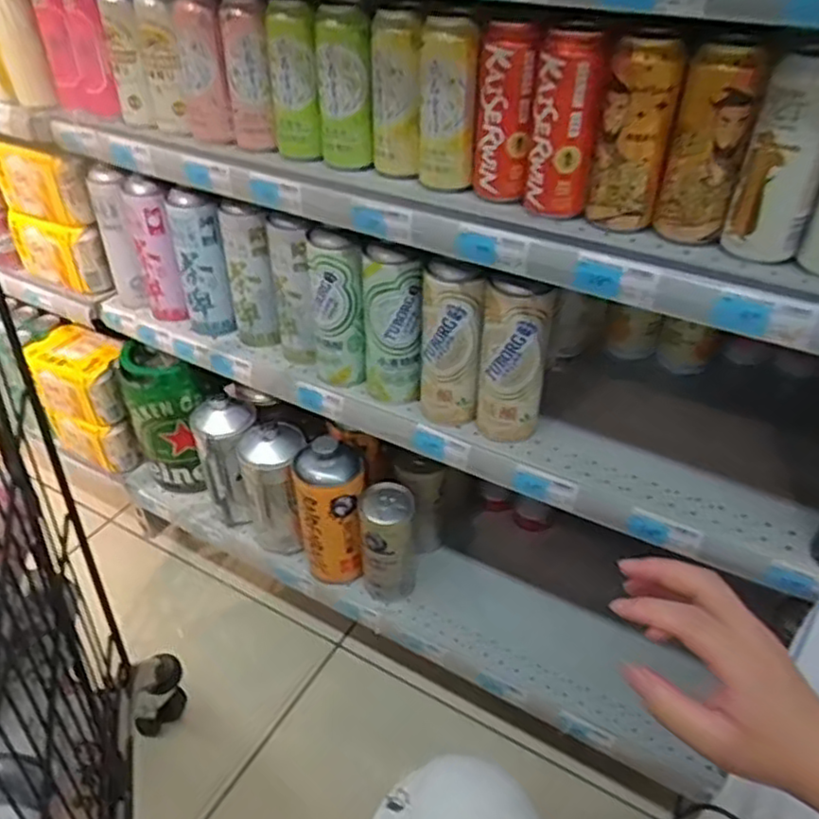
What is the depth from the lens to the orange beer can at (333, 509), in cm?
110.8
